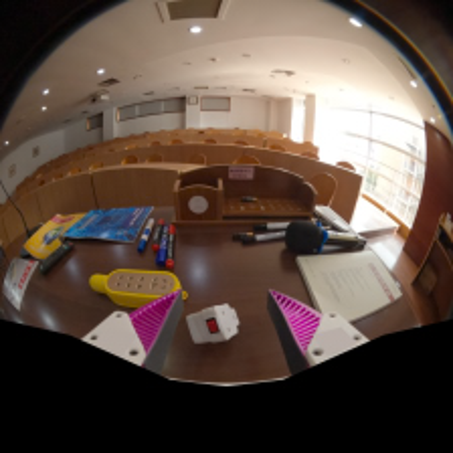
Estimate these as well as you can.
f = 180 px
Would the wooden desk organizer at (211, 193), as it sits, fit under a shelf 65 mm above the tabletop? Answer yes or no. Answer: no
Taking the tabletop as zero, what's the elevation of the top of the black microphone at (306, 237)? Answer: 63 mm
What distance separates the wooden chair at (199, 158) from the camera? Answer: 2275 mm
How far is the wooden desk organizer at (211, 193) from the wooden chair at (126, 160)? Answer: 3143 mm
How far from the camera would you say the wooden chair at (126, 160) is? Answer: 2740 mm
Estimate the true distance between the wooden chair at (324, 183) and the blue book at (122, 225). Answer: 1914 mm
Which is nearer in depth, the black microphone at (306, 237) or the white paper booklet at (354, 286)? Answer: the white paper booklet
